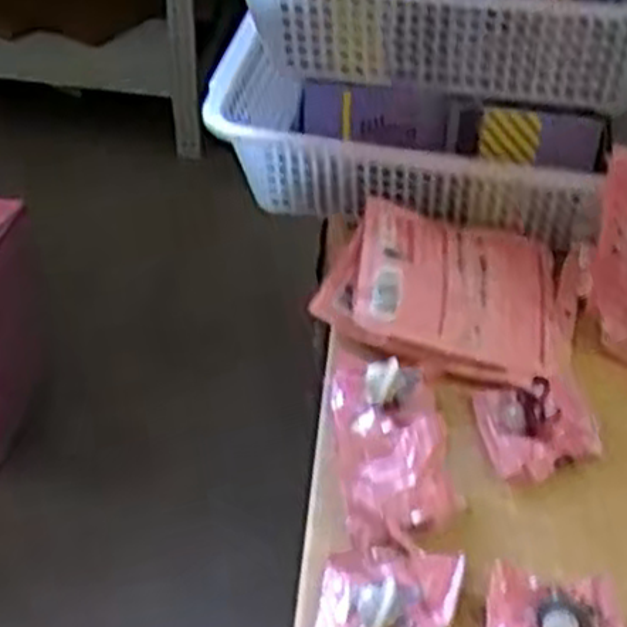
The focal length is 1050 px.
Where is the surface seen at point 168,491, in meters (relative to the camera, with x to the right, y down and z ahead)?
(-0.199, 0.244, 1.466)

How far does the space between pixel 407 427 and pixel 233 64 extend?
34.9 cm

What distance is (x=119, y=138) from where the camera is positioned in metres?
1.970

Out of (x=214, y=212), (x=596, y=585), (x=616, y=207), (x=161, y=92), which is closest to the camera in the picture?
(x=596, y=585)

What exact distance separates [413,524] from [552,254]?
0.937 feet

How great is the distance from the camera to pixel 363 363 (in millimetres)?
736

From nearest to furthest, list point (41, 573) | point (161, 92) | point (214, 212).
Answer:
point (41, 573), point (214, 212), point (161, 92)

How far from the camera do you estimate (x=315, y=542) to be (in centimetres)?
65.1

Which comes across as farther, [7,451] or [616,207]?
[7,451]

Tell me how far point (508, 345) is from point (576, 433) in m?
0.082

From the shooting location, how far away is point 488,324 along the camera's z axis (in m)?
0.749

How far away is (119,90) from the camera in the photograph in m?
2.127

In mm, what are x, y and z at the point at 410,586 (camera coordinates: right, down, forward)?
(57, 158, 612)

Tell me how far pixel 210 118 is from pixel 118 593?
822mm

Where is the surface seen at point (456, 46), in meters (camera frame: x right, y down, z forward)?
(0.102, -0.191, 0.737)

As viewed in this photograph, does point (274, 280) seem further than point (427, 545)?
Yes

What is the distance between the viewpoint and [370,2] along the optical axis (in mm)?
717

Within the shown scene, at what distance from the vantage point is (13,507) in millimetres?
1515

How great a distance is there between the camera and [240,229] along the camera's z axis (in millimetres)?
1864

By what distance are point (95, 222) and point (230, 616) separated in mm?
802

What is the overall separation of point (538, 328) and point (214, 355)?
50.24 inches

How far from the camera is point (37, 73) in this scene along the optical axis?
211.6 cm

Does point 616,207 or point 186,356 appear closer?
point 616,207
